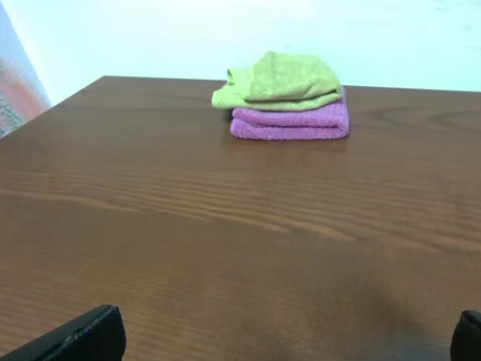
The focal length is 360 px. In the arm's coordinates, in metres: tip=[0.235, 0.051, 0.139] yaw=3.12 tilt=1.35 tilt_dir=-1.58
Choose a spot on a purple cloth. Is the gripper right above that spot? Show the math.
Purple cloth: at (320, 123)
Where the gripper would land: below the image
Gap right in the image ~ 0.036 m
Gap up in the image ~ 0.350 m
Image right, in the arm's axes = (cos(yaw), sin(yaw)) = (cos(3.12), sin(3.12)) = (-1.000, 0.022)
Image up, in the arm's axes = (-sin(yaw), cos(yaw)) = (-0.022, -1.000)
Move = gap right * image right + gap up * image up = 0.036 * (-1.000, 0.022) + 0.350 * (-0.022, -1.000) = (-0.044, -0.349) m
New position = tip + move = (0.235, 0.051) + (-0.044, -0.349) = (0.191, -0.298) m
Distance to move = sqrt((-0.044)**2 + (-0.349)**2) = 0.352 m
Lined up (within 0.02 m)? 0.352 >= 0.02, so no
